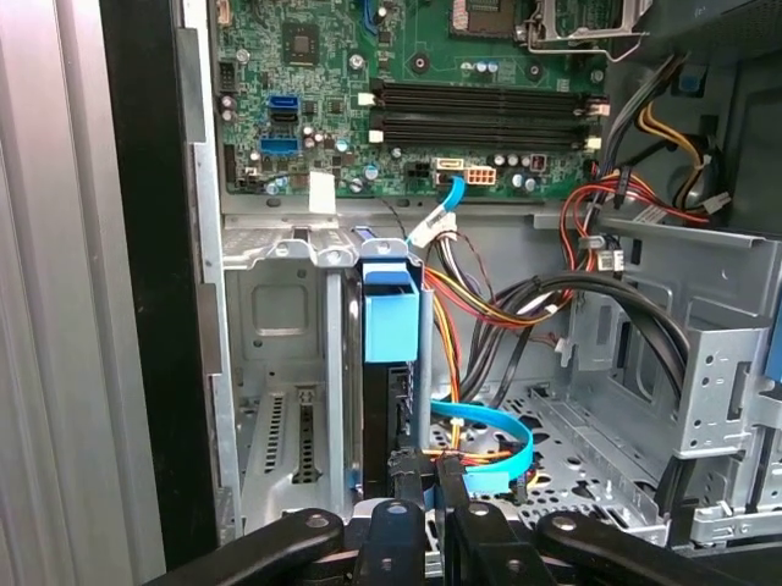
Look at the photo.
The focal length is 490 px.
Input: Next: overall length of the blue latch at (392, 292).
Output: Approx. 1.5 in
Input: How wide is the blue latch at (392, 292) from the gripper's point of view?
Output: Approx. 0.8 in
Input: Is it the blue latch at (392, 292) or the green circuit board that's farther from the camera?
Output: The green circuit board
